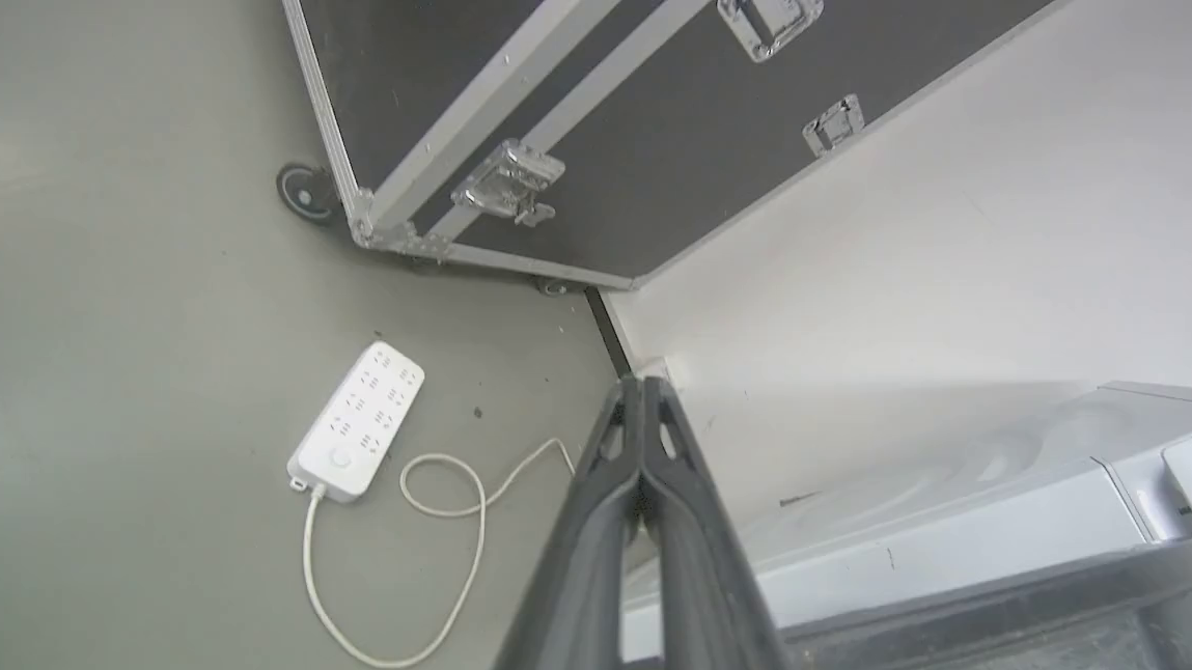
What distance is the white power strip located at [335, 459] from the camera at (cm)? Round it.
The white power strip located at [335, 459] is at a depth of 64 centimeters.
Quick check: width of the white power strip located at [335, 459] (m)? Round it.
The estimated width of the white power strip located at [335, 459] is 0.10 meters.
